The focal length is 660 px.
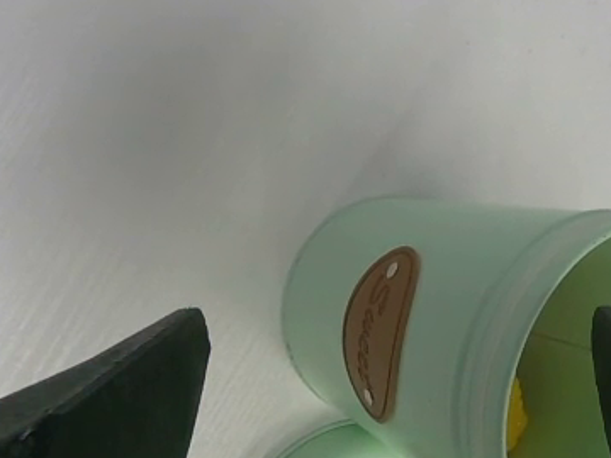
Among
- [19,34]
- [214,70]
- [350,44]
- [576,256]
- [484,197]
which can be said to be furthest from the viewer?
[484,197]

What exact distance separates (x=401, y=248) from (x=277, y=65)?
108 mm

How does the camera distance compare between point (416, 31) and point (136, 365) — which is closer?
point (136, 365)

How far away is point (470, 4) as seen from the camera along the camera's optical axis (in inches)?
12.50

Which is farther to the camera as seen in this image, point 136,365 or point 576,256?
point 576,256

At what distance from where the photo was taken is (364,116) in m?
0.30

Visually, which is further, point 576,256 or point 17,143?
point 17,143

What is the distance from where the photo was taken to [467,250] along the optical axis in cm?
19.3

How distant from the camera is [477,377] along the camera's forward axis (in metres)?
0.17

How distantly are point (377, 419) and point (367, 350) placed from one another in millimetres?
24

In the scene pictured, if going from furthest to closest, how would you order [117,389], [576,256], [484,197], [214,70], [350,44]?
[484,197] > [350,44] > [214,70] > [576,256] > [117,389]

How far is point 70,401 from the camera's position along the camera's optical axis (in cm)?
9.8

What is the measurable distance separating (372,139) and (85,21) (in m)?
0.12

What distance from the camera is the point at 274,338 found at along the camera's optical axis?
11.56 inches

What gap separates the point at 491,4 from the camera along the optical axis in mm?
322

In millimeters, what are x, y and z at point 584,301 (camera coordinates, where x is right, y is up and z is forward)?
(110, -29, 249)

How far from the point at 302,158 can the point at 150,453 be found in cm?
18.7

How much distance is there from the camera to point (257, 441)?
0.29m

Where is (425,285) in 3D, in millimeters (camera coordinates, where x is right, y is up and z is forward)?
(37, -17, 200)

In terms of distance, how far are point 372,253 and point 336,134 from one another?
0.08m

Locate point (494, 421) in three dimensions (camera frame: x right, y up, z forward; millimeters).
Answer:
(47, -48, 160)

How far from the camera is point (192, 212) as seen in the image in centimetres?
27.7

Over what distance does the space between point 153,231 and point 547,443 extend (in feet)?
0.57
